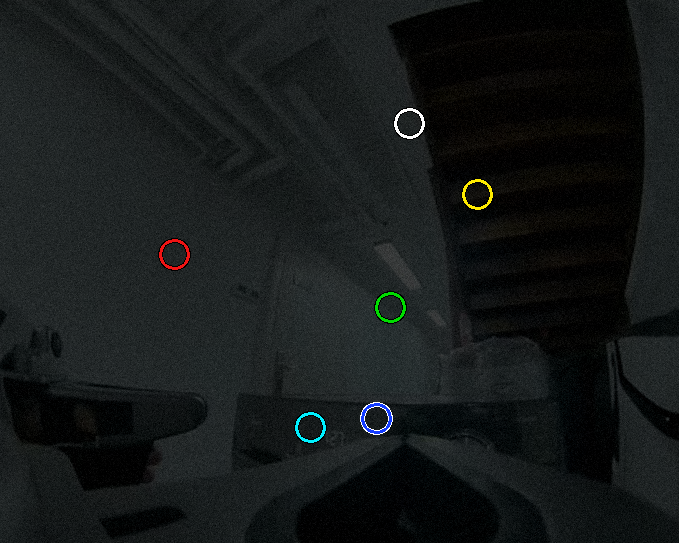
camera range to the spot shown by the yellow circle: 1.30 m
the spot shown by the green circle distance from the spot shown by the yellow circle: 2.68 m
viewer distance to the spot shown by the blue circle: 0.27 m
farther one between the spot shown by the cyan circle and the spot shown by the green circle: the spot shown by the green circle
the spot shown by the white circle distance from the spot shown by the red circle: 1.57 m
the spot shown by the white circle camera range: 1.44 m
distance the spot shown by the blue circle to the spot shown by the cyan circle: 0.12 m
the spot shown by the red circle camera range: 1.41 m
